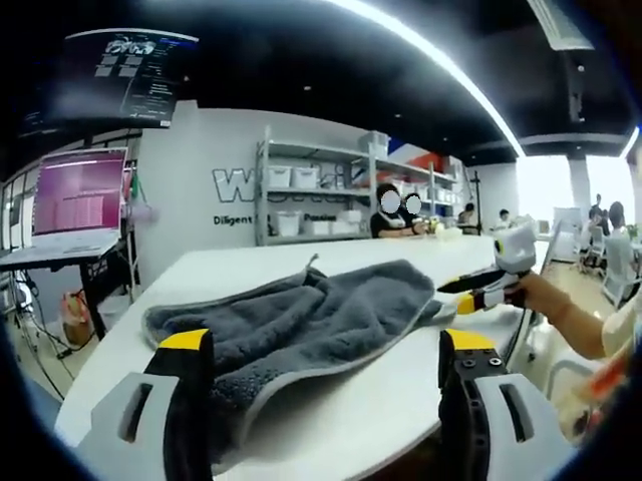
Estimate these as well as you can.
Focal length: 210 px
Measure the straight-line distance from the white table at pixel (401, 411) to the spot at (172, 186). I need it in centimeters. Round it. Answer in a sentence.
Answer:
The real-world distance between the white table at pixel (401, 411) and the spot at (172, 186) is approximately 293 cm.
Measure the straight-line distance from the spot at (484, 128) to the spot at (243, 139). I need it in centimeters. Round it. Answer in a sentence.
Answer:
The real-world distance between the spot at (484, 128) and the spot at (243, 139) is approximately 443 cm.
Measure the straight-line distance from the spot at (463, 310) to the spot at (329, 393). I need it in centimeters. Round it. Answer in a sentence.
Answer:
The real-world distance between the spot at (463, 310) and the spot at (329, 393) is approximately 22 cm.
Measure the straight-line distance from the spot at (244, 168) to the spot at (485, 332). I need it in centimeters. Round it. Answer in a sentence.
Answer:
The real-world distance between the spot at (244, 168) and the spot at (485, 332) is approximately 298 cm.
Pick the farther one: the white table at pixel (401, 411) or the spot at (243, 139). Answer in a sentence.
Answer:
Comparing the white table at pixel (401, 411) with the spot at (243, 139), the object at greater depth is the spot at (243, 139).
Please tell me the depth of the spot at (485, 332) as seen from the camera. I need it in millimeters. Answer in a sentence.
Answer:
The depth of the spot at (485, 332) is 220 mm.
